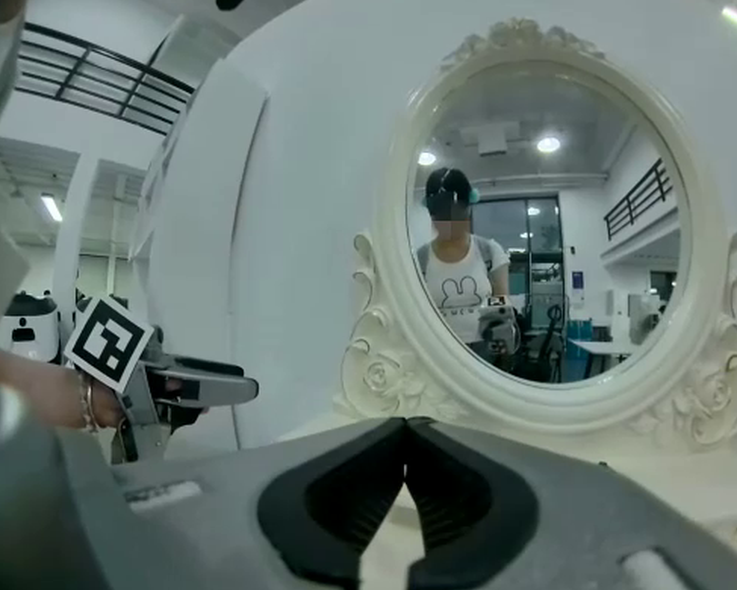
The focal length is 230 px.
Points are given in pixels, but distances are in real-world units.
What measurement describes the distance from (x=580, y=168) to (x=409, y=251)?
12.46 inches

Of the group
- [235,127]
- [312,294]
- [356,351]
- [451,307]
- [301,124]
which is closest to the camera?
[451,307]

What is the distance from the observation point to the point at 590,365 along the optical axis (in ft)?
0.715

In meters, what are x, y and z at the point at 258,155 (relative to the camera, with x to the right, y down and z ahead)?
(-0.400, -0.488, 0.715)

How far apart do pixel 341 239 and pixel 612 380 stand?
51.5cm

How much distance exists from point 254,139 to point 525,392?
3.564ft

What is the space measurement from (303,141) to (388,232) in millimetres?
458

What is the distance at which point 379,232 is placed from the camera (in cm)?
35.9

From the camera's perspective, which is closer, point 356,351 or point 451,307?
point 451,307

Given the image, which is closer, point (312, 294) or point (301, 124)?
point (312, 294)

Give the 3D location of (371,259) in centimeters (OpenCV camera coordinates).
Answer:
(0.4, -5.8, 36.9)

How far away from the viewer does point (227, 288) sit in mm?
709

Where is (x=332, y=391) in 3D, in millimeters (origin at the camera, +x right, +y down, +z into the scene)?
(-79, 199, 456)

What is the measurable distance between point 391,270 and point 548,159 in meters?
0.322

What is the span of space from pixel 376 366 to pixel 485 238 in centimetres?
26.6

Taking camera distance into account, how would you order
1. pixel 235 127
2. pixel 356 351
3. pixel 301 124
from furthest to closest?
pixel 235 127 > pixel 301 124 > pixel 356 351

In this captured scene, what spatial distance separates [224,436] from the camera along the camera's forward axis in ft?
2.171

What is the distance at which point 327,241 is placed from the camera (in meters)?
0.488

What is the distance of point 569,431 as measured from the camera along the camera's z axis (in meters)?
0.188

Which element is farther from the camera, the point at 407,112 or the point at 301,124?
the point at 301,124

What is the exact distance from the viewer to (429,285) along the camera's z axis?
1.141 ft

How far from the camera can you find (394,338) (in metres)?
0.345

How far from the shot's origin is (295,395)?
1.715 feet
